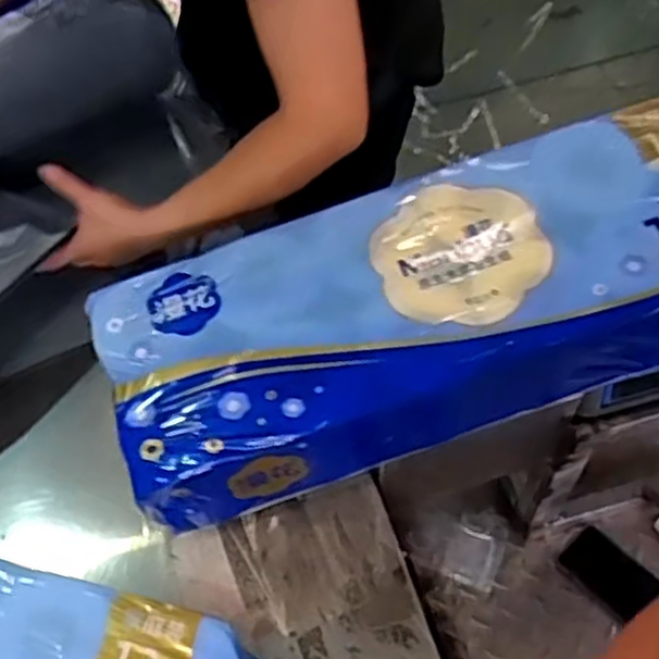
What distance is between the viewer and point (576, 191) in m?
0.72

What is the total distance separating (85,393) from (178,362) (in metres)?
0.24

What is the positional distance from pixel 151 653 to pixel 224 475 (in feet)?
0.49

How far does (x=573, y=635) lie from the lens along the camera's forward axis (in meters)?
0.95

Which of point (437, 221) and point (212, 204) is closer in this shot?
point (437, 221)

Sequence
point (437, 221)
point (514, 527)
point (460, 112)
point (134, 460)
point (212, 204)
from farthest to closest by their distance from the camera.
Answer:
point (460, 112) > point (514, 527) > point (212, 204) > point (437, 221) > point (134, 460)

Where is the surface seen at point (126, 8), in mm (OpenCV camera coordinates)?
(-199, -307, 847)

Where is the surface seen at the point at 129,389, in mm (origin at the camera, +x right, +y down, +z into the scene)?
(-164, 53, 653)

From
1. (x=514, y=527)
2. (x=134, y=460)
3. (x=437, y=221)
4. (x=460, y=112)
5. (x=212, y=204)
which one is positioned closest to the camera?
(x=134, y=460)

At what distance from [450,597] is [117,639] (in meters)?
0.54

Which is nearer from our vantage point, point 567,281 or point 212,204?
point 567,281

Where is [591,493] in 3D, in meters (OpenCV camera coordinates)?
(0.366, 0.231, 1.070)

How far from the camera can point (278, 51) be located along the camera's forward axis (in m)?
0.70

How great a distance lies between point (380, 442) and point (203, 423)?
6.04 inches

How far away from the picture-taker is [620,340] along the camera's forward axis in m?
0.66

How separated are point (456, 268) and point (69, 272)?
1.421ft

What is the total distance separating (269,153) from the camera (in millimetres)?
761

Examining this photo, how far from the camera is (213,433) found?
2.045 ft

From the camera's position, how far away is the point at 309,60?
70.1cm

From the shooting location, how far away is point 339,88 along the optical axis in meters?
0.73

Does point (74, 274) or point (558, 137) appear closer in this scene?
point (558, 137)

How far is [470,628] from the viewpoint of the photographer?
963mm

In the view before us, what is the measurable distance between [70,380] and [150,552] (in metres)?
0.23
